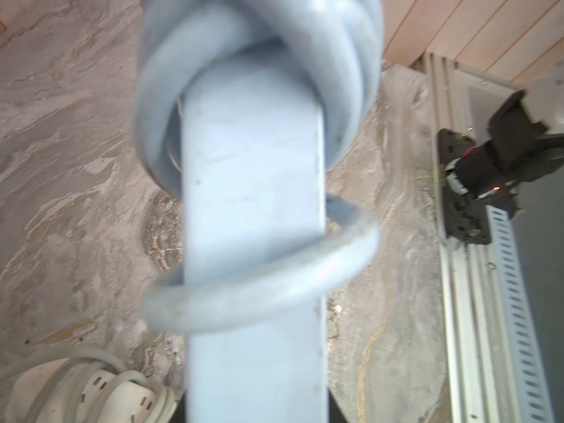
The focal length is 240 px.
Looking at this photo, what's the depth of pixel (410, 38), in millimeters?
Somewhere near 554 mm.
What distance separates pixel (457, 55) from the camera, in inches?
Around 22.7 in.
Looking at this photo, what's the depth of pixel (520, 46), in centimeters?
Estimated at 55.2 cm.
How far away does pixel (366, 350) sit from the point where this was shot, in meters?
Approximately 0.289 m.
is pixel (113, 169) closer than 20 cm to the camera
nope
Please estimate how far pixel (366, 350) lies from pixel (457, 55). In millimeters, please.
Best guess: 622 mm.
